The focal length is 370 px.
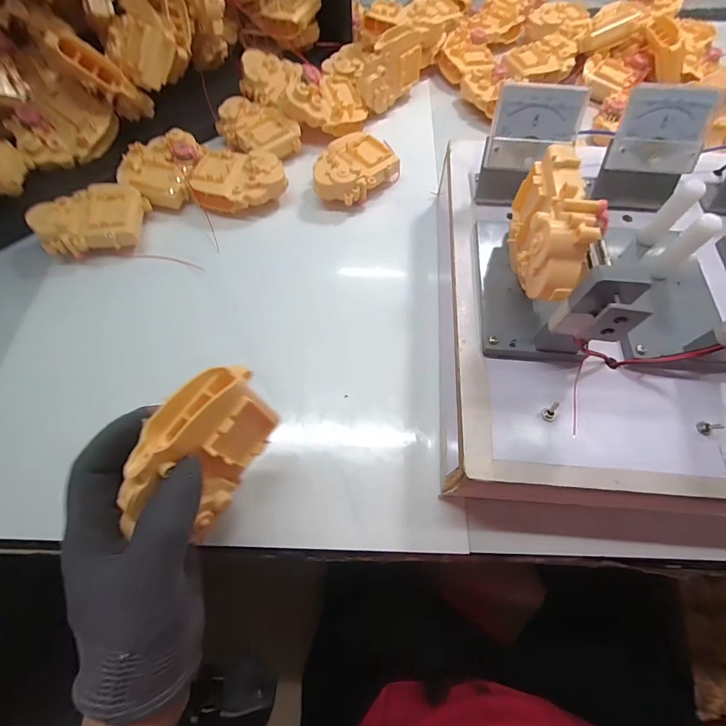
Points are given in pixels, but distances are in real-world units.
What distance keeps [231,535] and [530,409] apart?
0.733 ft

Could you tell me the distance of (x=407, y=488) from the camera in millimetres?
283

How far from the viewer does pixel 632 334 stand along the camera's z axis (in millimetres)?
254

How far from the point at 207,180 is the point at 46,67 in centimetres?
23.4

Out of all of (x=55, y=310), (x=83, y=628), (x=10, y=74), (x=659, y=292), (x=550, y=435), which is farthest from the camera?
(x=10, y=74)

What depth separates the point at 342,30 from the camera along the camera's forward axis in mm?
495

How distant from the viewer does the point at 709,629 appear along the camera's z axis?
0.741 m

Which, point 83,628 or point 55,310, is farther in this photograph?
point 55,310

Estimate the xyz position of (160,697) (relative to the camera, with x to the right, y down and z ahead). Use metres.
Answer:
(-0.099, 0.164, 0.183)

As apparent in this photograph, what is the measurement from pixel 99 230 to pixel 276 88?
270 millimetres

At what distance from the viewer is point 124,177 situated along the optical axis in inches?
15.20

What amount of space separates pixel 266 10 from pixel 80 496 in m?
0.569

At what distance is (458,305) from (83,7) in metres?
0.502

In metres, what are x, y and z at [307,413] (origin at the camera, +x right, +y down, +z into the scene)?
(-0.047, 0.042, 0.312)

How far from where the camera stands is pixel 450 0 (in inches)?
22.52

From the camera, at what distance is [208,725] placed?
0.678ft

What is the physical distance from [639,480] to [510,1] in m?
0.716

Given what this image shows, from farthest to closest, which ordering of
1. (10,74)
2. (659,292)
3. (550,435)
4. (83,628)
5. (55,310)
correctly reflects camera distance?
1. (10,74)
2. (55,310)
3. (659,292)
4. (550,435)
5. (83,628)

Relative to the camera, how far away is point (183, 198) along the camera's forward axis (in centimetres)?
39.8

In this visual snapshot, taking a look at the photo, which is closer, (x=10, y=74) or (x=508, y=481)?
(x=508, y=481)

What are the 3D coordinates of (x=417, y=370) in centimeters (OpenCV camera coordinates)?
(4.7, 0.7, 32.1)

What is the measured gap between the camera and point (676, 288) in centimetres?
27.4

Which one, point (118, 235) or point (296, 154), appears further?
point (296, 154)
